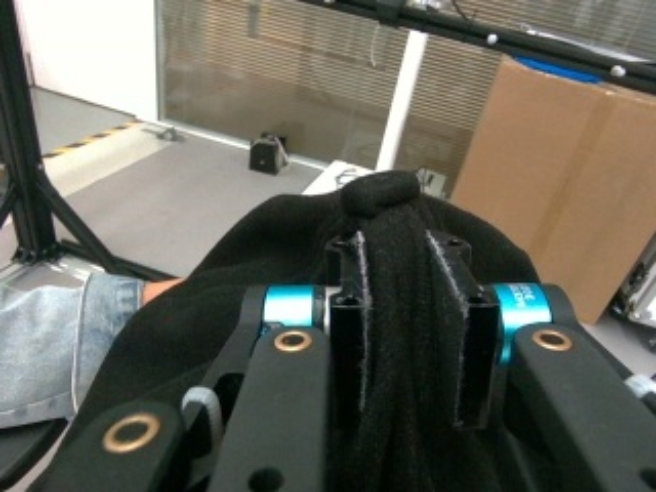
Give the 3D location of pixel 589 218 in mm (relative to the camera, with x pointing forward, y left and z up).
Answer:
(1660, -1006, 107)

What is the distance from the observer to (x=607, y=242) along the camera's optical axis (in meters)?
1.68

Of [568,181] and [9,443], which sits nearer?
[9,443]

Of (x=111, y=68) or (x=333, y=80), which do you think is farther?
(x=111, y=68)

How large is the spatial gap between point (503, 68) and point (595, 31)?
706mm

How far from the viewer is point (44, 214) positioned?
4.964 feet

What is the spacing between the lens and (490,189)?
1.76 m

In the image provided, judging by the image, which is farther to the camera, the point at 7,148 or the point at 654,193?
the point at 654,193

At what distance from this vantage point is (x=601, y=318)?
1.89 m

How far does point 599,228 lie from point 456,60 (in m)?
1.10

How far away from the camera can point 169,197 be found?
217.4cm

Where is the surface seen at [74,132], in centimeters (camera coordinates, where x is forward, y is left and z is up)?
(264.5, 146.8, 66.3)

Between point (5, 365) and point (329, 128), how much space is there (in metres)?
2.44

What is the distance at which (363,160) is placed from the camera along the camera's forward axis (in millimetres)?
2705

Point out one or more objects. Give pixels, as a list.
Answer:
- black cloth (396, 308)

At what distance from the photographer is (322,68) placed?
8.291 ft

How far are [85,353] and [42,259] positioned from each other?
4.589ft

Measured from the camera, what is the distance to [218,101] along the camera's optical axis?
2.83 meters
